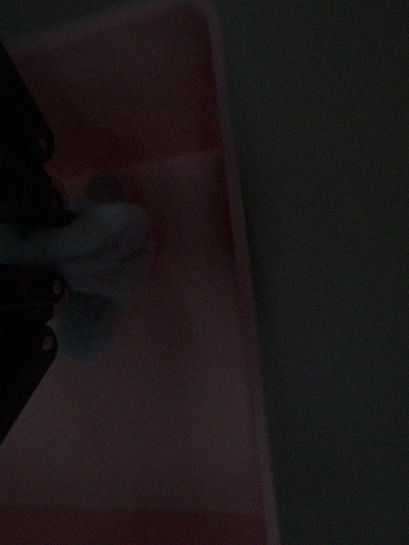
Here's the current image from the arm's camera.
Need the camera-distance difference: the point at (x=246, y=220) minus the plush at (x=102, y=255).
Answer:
Around 60 mm, I think.
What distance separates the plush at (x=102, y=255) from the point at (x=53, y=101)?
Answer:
Just about 79 mm.
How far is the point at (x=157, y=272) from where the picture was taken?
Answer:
208 mm or so.
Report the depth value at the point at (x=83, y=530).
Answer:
I'd estimate 192 mm.
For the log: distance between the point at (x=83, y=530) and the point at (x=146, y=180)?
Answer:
About 215 mm, straight-line.
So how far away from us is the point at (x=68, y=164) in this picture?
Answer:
210 mm, roughly.
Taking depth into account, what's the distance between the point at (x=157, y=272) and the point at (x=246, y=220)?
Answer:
About 63 mm, straight-line.
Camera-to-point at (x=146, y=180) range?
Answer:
Its depth is about 214 mm.
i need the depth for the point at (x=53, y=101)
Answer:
Roughly 152 mm.
